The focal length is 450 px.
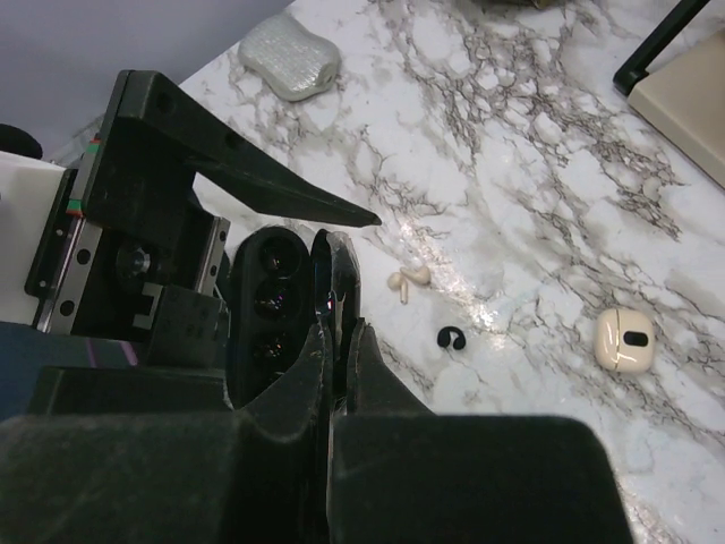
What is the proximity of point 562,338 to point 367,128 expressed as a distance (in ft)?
1.027

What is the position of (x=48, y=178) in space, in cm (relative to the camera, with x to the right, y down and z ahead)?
(-11.7, -3.5, 16.2)

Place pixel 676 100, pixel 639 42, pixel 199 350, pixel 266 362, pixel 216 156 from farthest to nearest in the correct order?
1. pixel 639 42
2. pixel 676 100
3. pixel 199 350
4. pixel 216 156
5. pixel 266 362

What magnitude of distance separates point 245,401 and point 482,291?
1.071 feet

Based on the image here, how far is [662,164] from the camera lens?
42.3cm

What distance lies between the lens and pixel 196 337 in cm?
22.4

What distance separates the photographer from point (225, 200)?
543 millimetres

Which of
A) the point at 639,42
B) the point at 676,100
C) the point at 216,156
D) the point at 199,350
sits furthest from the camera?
the point at 639,42

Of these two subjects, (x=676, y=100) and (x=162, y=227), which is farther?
(x=676, y=100)

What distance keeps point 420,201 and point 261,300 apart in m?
0.352

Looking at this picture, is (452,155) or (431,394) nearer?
(431,394)

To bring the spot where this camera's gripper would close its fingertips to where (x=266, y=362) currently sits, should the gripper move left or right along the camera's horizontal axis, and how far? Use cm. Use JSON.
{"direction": "left", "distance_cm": 2.6}

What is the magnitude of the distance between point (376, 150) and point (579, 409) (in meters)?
0.336

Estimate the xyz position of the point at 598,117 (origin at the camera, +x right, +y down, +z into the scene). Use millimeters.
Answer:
(240, -162, 454)

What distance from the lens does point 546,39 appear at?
1.628 ft

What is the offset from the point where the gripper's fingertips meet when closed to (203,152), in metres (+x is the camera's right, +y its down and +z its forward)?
(-0.062, -0.071, 0.036)

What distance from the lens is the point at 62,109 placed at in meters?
0.607

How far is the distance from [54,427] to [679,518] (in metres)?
0.443

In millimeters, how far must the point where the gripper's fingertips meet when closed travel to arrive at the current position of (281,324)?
22

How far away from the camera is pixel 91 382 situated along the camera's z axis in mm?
155

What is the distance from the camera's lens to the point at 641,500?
0.350 m

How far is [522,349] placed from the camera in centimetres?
40.6

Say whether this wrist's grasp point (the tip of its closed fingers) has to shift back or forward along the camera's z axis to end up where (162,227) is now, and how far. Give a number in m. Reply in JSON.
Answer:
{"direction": "forward", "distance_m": 0.047}

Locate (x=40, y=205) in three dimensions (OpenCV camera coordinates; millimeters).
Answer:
(-119, -25, 161)

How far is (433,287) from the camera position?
17.51 inches

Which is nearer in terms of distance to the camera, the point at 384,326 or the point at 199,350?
the point at 199,350

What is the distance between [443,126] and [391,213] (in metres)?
0.117
